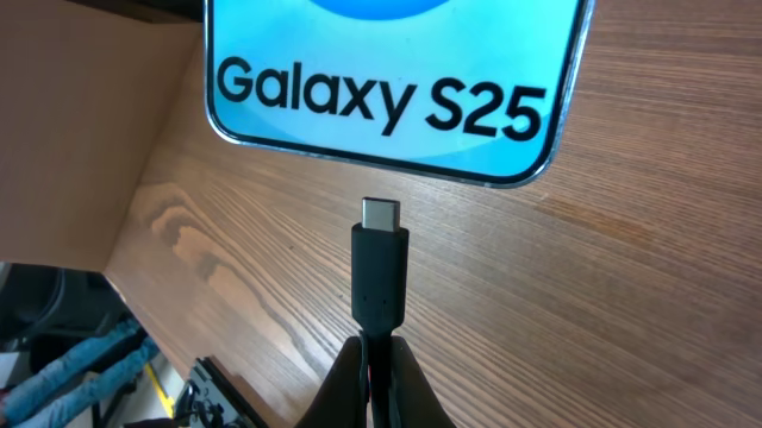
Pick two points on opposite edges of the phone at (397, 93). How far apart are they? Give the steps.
Physical size ~ 6.8 cm
Edge pixels: (206, 93), (570, 93)
Size in pixels = 570 - 206 = 364 px
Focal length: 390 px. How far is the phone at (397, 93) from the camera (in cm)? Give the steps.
Depth = focal length * physical size / size in pixels = 390 * 6.8 / 364 = 7.3 cm
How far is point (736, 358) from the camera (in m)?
0.251
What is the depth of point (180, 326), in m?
0.604
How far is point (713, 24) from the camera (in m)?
0.298
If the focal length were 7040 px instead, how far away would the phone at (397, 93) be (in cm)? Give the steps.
Depth = focal length * physical size / size in pixels = 7040 * 6.8 / 364 = 131.5 cm
